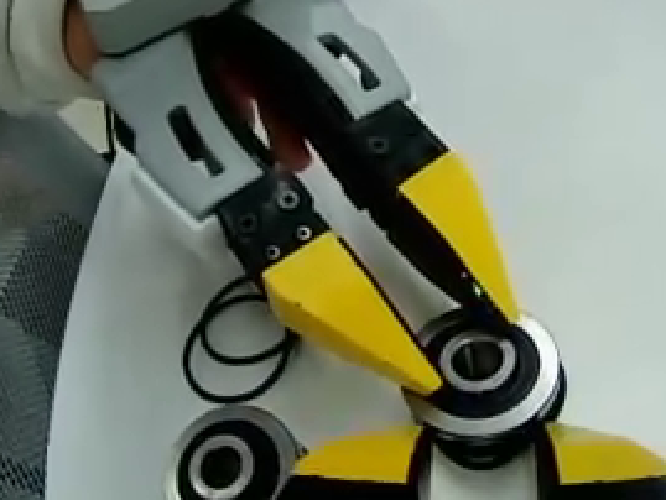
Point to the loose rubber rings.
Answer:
(238, 325)

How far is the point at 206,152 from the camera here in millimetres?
136

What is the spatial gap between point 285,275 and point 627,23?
300 millimetres

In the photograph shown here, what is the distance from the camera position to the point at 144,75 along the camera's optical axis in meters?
0.140

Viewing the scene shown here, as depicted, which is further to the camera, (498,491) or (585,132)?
(585,132)

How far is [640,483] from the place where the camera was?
0.074m

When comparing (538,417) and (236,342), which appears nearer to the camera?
(538,417)

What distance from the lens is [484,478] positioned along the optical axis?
0.122 meters

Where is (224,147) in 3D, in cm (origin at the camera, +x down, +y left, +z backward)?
(-2.6, 2.9, -13.5)

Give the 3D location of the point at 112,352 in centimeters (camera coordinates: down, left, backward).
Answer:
(4.3, 9.1, -19.7)

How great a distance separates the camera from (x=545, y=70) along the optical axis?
0.259 meters

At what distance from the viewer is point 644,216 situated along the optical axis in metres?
0.164

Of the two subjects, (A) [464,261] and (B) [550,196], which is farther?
(B) [550,196]

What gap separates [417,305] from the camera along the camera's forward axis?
0.171 meters

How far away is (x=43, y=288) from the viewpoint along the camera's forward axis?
276 millimetres

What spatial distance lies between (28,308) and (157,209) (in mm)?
109

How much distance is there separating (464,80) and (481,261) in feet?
0.584

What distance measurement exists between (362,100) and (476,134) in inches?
4.18
